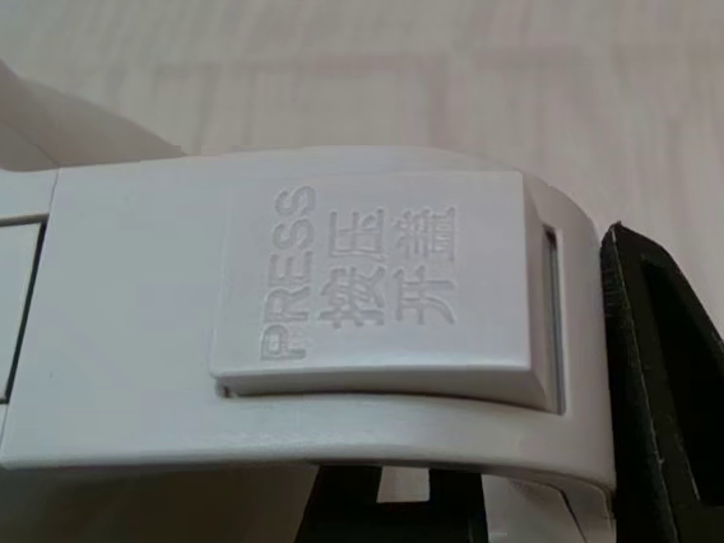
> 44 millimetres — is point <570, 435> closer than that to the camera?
no
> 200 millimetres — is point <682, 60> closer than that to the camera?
no
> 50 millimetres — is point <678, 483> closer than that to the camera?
no
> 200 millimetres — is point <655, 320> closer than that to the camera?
yes
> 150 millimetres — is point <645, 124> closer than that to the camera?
no
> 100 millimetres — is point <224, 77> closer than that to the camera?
no
